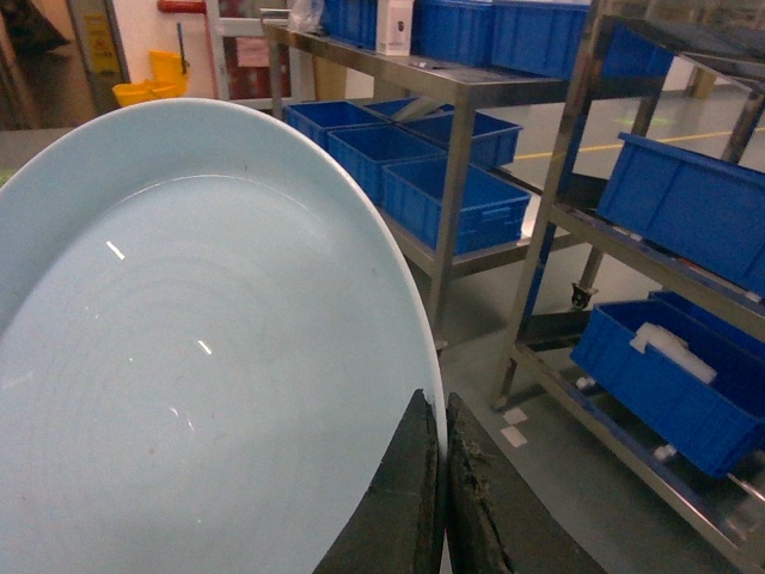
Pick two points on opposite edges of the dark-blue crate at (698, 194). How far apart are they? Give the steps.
Physical size ≈ 17.8 cm
Edge pixels: (680, 254), (710, 158)
Size in pixels = √((710 − 680)² + (254 − 158)²) = 101 px
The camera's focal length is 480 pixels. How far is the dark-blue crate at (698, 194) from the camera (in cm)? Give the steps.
Depth = focal length × physical size ÷ size in pixels = 480 × 17.8 ÷ 101 = 84.6 cm
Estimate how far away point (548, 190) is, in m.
1.08
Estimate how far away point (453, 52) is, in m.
1.54
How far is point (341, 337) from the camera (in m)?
0.12
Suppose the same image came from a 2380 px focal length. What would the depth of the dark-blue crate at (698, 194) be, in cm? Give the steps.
Depth = focal length × physical size ÷ size in pixels = 2380 × 17.8 ÷ 101 = 419.4 cm
